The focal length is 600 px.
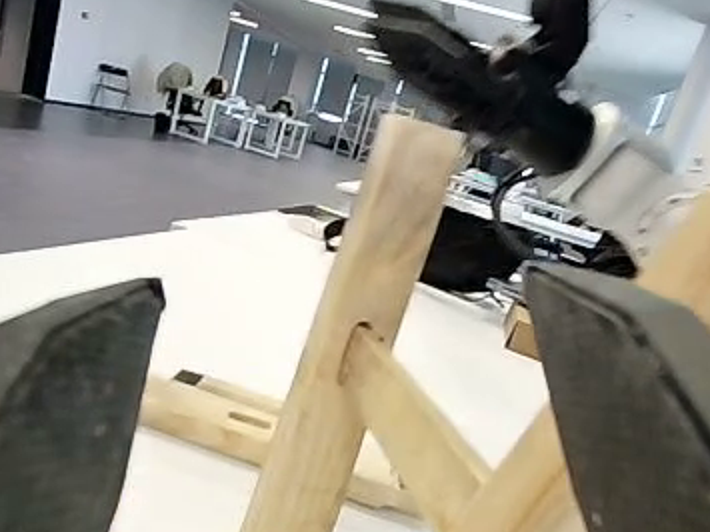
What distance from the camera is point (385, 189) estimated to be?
229 mm

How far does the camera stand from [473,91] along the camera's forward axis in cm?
39.7

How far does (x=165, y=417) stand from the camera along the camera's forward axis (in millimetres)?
370

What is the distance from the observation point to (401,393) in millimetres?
207

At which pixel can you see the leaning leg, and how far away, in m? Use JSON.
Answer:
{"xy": [341, 353], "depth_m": 0.246}

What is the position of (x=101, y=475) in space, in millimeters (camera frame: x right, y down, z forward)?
(-33, 27, 77)

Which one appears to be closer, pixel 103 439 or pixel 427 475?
pixel 103 439

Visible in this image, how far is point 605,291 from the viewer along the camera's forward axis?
8.0 centimetres

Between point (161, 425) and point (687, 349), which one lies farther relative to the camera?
point (161, 425)

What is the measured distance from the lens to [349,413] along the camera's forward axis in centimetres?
25.5

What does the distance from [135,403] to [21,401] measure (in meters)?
0.03

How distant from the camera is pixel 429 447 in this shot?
0.19 metres

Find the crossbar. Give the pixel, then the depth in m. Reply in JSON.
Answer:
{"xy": [409, 427], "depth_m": 0.199}

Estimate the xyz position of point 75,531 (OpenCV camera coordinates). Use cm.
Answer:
(-3.3, 3.1, 6.9)

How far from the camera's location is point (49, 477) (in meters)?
0.06

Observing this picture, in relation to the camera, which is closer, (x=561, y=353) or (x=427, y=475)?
(x=561, y=353)

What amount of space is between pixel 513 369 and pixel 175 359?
41.4 cm

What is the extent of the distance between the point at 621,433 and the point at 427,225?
16.9 centimetres
